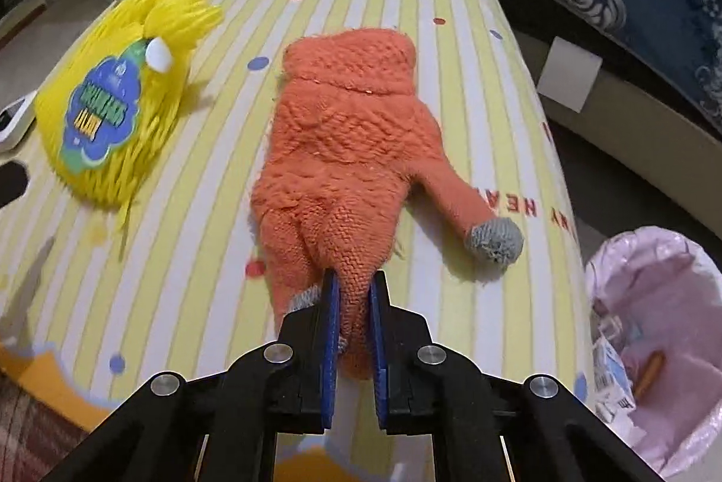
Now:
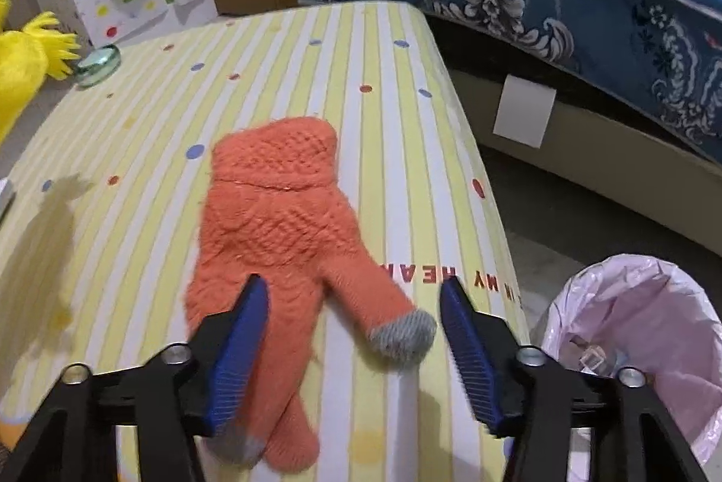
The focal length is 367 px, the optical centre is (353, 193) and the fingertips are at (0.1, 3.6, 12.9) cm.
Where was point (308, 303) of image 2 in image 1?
[393, 195]
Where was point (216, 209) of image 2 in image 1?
[292, 106]
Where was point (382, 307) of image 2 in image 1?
[474, 210]
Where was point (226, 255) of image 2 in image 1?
[302, 152]
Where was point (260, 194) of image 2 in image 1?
[341, 94]
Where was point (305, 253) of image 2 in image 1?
[388, 153]
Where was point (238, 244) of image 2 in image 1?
[316, 141]
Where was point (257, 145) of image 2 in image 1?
[335, 49]
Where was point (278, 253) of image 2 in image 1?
[360, 150]
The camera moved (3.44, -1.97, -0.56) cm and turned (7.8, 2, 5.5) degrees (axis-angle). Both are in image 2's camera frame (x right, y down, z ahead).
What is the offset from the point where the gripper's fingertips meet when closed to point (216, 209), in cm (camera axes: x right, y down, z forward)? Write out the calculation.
In image 1: (292, 106)
Lens distortion: too large to triangulate
Estimated depth ≈ 17.5 cm
Right of the camera ≈ -6.9 cm
Down from the camera ≈ 0.8 cm
From the fingertips = (right, down, depth) - fingertips = (-6.9, 0.8, 17.5) - (0.1, 3.6, 12.9) = (-7.0, -2.8, 4.6) cm
Between the fingers? no
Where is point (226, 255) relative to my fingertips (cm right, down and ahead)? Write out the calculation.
In image 1: (302, 152)
Lens distortion: too large to triangulate
Estimated depth ≈ 17.1 cm
Right of the camera ≈ -6.2 cm
Down from the camera ≈ 3.0 cm
From the fingertips = (right, down, depth) - fingertips = (-6.2, 3.0, 17.1) - (0.1, 3.6, 12.9) = (-6.3, -0.6, 4.2) cm
Between the fingers? no
